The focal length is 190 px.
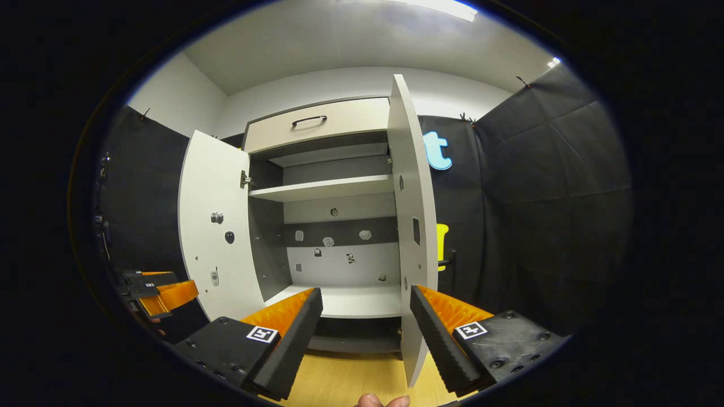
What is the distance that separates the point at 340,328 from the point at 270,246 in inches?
21.32

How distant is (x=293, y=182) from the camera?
2.552 ft

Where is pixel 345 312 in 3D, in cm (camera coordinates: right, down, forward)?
(-5.7, 37.6, 48.9)

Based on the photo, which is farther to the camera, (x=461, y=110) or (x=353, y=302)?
(x=461, y=110)

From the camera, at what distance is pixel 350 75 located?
1190 mm

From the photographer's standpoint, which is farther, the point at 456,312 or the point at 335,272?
the point at 335,272

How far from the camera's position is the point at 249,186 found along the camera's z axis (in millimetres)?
542

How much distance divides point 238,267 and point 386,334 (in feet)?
2.210

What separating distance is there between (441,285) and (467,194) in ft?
2.156

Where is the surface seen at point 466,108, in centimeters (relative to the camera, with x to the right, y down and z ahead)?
(83.6, -91.9, 109.3)

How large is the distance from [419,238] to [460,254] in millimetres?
924

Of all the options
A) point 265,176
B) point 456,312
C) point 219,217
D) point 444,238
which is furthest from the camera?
point 444,238

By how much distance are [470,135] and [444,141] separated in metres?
0.252

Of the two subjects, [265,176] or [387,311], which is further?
[265,176]

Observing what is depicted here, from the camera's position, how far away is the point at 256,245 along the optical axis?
0.554 m

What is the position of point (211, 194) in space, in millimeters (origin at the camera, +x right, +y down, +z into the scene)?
(-423, -44, 377)

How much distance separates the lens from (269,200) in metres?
0.670

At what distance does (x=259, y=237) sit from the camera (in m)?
0.580

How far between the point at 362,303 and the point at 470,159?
3.663 ft

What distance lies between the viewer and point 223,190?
0.414 meters

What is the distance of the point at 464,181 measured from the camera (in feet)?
3.258

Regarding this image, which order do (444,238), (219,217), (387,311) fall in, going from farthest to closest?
(444,238) > (387,311) > (219,217)

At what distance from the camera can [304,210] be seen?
0.792 meters
